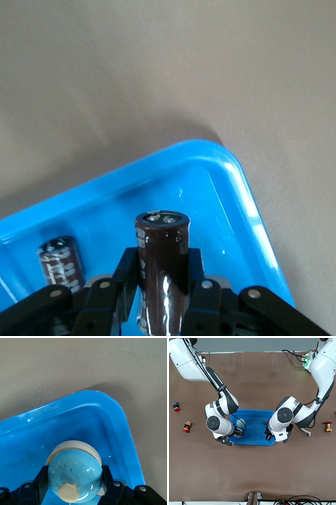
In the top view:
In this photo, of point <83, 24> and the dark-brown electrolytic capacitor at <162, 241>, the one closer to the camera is the dark-brown electrolytic capacitor at <162, 241>.
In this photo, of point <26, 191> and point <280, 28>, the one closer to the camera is point <280, 28>.
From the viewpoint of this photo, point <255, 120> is twenty-one centimetres away.
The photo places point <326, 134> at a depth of twenty-one centimetres.
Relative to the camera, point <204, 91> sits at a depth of twenty-one centimetres.
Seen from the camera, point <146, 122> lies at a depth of twenty-two centimetres.
